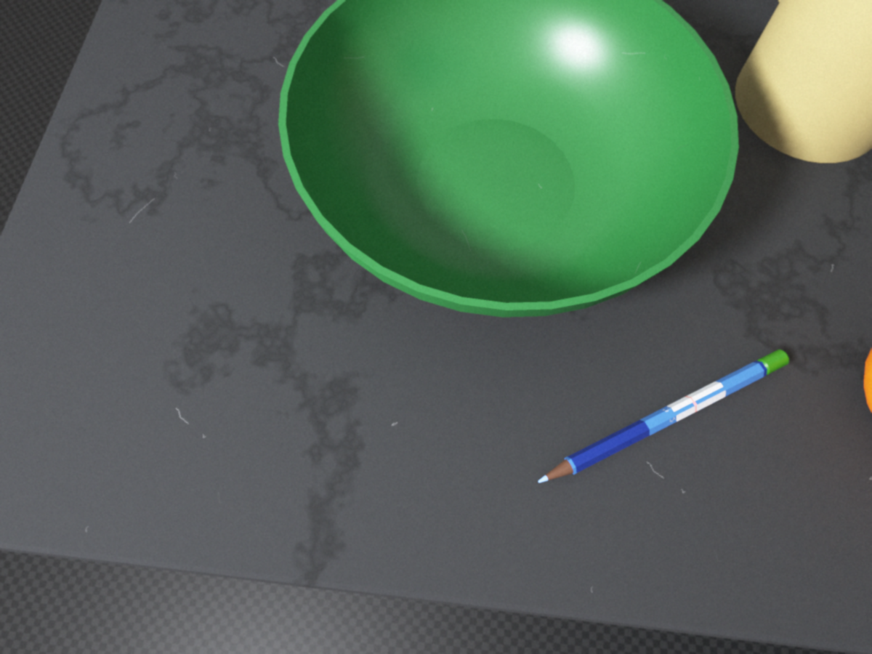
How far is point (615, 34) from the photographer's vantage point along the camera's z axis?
0.336m

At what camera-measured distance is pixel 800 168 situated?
13.80 inches

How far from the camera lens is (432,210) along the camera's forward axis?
0.332m

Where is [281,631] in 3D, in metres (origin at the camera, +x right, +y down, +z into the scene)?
(-0.233, 0.460, 1.032)

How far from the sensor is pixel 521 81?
357 mm

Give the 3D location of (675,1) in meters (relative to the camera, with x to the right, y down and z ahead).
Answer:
(0.139, -0.189, 0.398)

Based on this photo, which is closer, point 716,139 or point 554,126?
point 716,139

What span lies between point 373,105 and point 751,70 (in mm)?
195

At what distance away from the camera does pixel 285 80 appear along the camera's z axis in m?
0.293

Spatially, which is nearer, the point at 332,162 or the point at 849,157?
the point at 332,162

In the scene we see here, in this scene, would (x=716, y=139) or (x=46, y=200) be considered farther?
(x=46, y=200)

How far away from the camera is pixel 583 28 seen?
1.123ft

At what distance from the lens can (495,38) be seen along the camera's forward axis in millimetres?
353

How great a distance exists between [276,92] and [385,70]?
2.53 inches

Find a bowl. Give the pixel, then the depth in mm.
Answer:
[509,145], 348 mm

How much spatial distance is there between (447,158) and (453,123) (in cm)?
2.2

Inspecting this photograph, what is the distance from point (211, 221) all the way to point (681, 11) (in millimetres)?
290

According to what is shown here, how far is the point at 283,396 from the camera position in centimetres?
29.7
